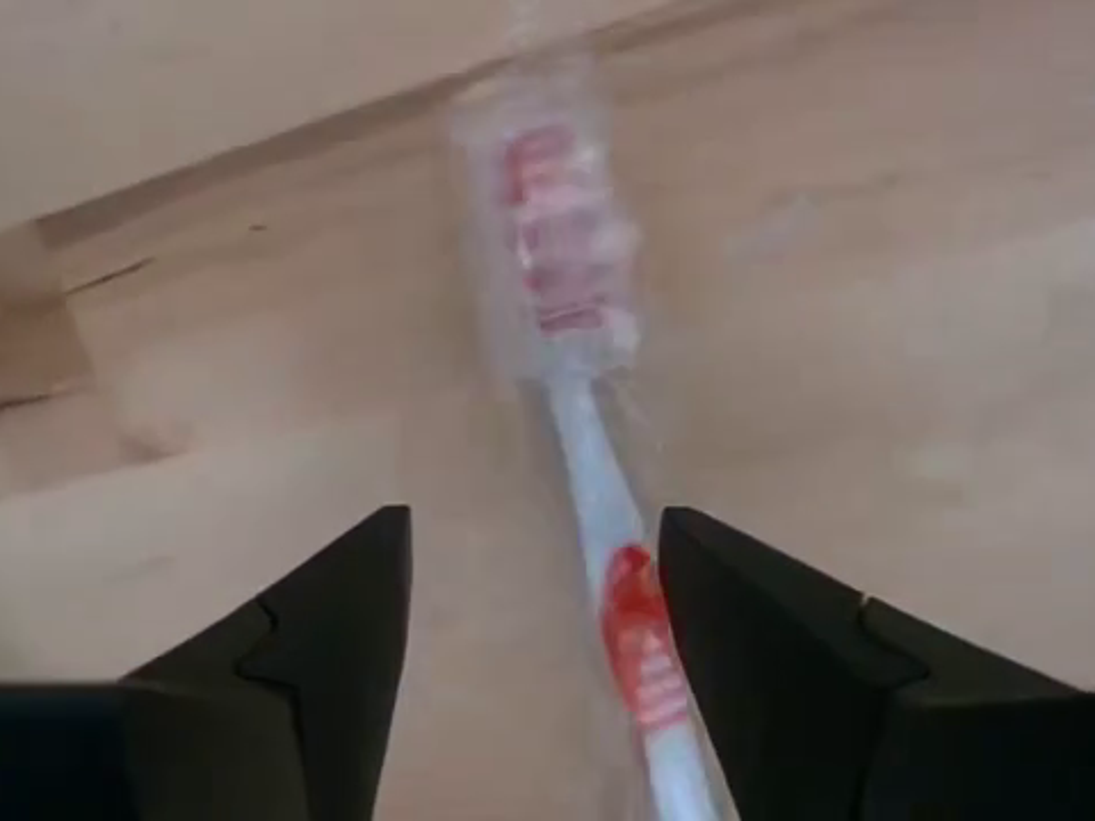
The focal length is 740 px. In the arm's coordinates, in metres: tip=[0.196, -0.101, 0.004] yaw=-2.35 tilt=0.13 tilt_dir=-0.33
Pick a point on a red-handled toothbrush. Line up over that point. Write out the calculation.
Red-handled toothbrush: at (594, 482)
Spot straight below the gripper: (538, 498)
Gap right in the image: about 0.009 m
Gap up in the image: about 0.004 m
Image right, in the arm's axes = (cos(yaw), sin(yaw)) = (cos(-2.35), sin(-2.35)) = (-0.703, -0.711)
Image up, in the arm's axes = (-sin(yaw), cos(yaw)) = (0.711, -0.703)
Move = gap right * image right + gap up * image up = 0.009 * (-0.703, -0.711) + 0.004 * (0.711, -0.703) = (-0.003, -0.009) m
Goal = tip + move = (0.196, -0.101) + (-0.003, -0.009) = (0.193, -0.110) m
Distance to move = sqrt((-0.003)^2 + (-0.009)^2) = 0.009 m
Lined up to begin with (within 0.02 m)? 0.009 < 0.02, so yes
